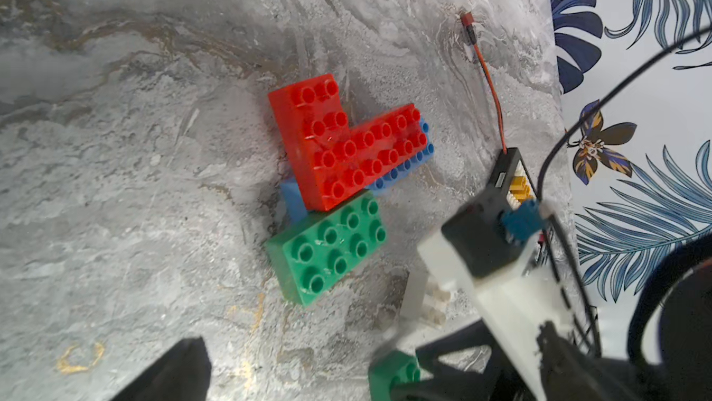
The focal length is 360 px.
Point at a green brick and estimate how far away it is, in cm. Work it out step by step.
Pixel: (317, 251)
Edge pixels: (278, 278), (378, 213)
Span in the image = √((378 - 278)² + (278 - 213)²) = 119 px
Real span ≈ 6.3 cm
Distance = focal length × real span / span in the image = 360 × 6.3 / 119 = 19.1 cm
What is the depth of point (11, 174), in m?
0.130
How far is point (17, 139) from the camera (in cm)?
13.2
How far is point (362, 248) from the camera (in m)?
0.196
